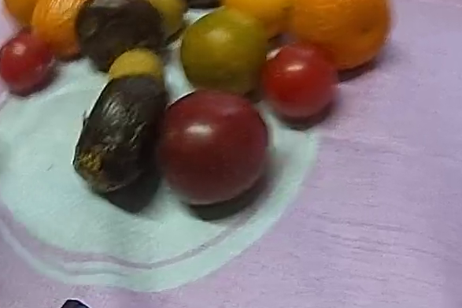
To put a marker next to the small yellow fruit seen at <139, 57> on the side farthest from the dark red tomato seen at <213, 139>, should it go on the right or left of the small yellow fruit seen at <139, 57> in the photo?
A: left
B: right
A: left

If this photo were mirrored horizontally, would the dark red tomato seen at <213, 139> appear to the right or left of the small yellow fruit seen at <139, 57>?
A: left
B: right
A: left

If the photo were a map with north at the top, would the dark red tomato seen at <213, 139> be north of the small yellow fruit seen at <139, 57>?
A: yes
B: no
B: no

